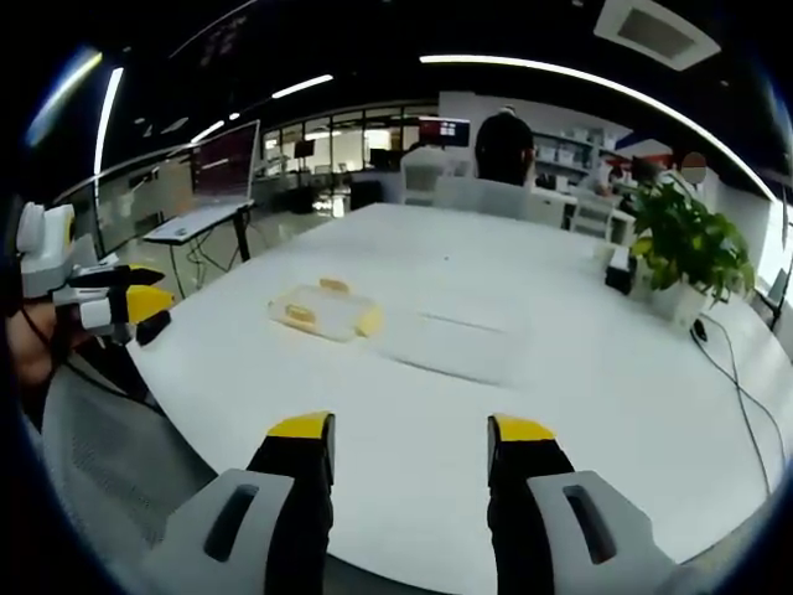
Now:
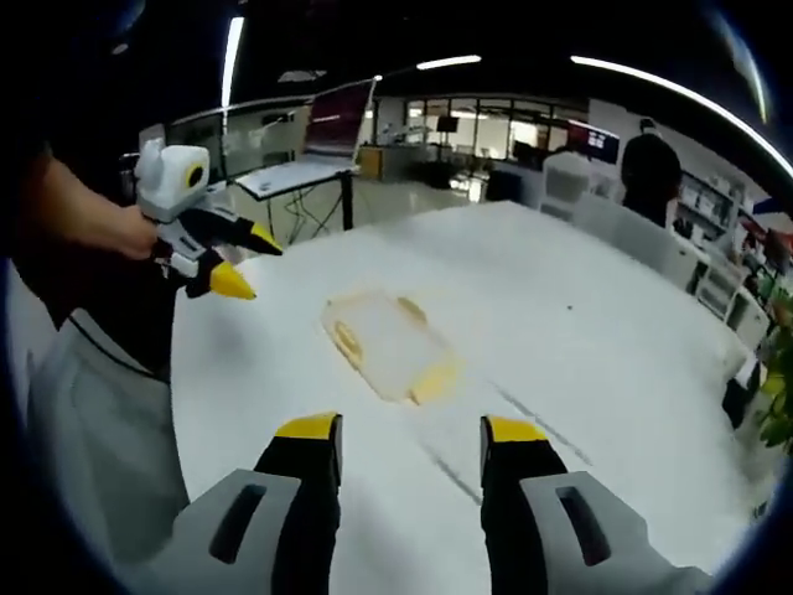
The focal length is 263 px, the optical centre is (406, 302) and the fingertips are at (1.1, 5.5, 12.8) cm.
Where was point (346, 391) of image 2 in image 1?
[310, 350]
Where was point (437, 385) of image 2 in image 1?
[376, 322]
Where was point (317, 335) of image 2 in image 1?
[271, 325]
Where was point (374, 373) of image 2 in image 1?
[328, 328]
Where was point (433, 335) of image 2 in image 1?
[359, 298]
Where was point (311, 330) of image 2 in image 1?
[265, 323]
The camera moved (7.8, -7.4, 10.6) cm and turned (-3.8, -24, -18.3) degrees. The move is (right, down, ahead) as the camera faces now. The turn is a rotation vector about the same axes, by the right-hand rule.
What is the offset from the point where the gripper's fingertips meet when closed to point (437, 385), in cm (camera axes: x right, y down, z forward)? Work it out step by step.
In image 1: (376, 322)
Lens distortion: small
Without the rotation = (376, 322) rotated by (3.8, 24, 18.3) degrees = (485, 312)
Disparity in y = 312 - 385 = -73 px
Pixels from centre = 312 - 302 = 10 px
Depth = (focal length * move down - pixels from centre * move ahead) / disparity = (263 * (-7.4) - 10 * 10.6) / (-73) = (-1946.2 - 106) / (-73) = -2052.2 / (-73) = 28.1 cm
Right of the camera ~ 3.5 cm
Down from the camera ~ 9.3 cm
From the fingertips = (right, down, depth) - fingertips = (3.5, 9.3, 28.1) - (1.1, 5.5, 12.8) = (2.4, 3.8, 15.3) cm
If I closed now, would that point be between the fingertips? no
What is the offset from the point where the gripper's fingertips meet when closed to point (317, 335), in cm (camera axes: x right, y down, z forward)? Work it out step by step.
In image 1: (271, 325)
Lens distortion: too large to triangulate
Depth by eye ~ 32.5 cm
Right of the camera ~ -11.4 cm
Down from the camera ~ 4.3 cm
From the fingertips = (right, down, depth) - fingertips = (-11.4, 4.3, 32.5) - (1.1, 5.5, 12.8) = (-12.5, -1.2, 19.7) cm
If I closed now, would that point be between the fingertips? no
